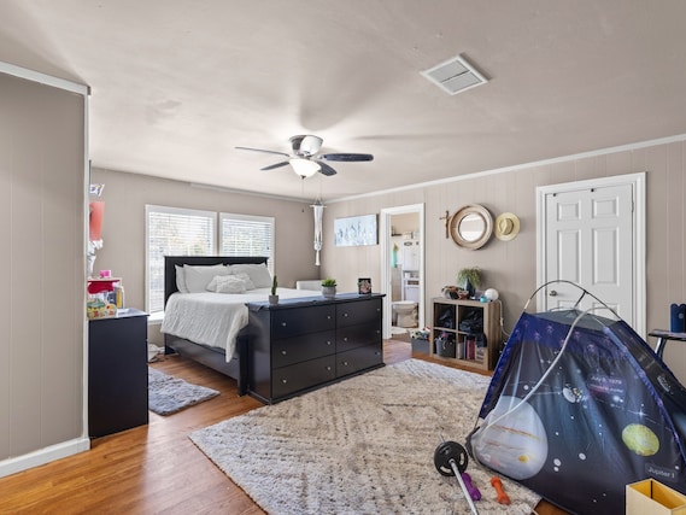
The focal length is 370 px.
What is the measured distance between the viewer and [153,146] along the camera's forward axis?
146 inches

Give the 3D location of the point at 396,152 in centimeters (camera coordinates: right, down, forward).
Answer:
(56, -110, 386)

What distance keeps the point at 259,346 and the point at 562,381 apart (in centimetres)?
233

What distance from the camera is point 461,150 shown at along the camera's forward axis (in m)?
3.77

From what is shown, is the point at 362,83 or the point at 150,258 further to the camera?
the point at 150,258

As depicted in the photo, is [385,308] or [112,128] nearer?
[112,128]

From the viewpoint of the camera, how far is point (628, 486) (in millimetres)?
1320

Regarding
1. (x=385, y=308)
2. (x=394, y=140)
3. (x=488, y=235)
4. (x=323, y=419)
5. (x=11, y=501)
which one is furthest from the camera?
(x=385, y=308)

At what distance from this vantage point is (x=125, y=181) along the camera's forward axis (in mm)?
4805

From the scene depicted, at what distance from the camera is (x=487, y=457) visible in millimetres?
2175

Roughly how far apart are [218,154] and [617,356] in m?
3.80

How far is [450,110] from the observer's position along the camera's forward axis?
2755 millimetres

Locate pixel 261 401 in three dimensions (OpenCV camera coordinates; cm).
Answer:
(-72, 125, 322)

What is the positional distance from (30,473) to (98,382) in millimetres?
582

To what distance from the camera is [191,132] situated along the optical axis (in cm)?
328

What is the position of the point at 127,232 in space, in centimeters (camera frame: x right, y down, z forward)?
(-281, -33, 481)

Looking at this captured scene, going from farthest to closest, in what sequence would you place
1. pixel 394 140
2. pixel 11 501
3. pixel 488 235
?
1. pixel 488 235
2. pixel 394 140
3. pixel 11 501

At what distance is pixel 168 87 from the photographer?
2.44m

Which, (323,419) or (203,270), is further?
(203,270)

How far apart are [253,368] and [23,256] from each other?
187 centimetres

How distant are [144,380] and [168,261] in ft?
7.95

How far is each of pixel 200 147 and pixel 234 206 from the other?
2225 millimetres

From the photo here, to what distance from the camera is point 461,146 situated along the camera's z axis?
12.0 feet
